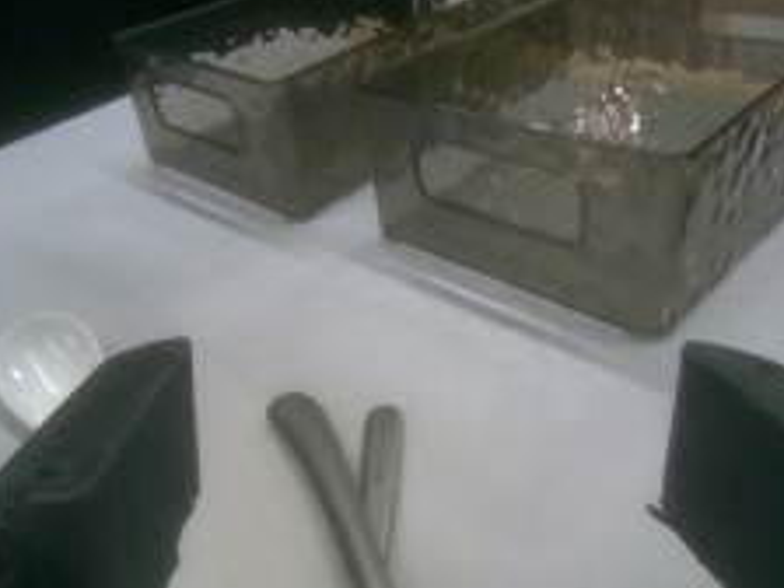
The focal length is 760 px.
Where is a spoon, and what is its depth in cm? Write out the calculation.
Position in the image: (47, 351)
Opposite edges: (5, 396), (77, 319)
Apparent size = √((77 − 5)² + (396 − 319)²) = 105 px
True size ≈ 4.1 cm
Distance from the camera = focal length × true size / apparent size = 760 × 4.1 / 105 = 29.7 cm
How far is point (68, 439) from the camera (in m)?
0.076
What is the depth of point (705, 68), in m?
0.471
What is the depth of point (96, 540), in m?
0.068
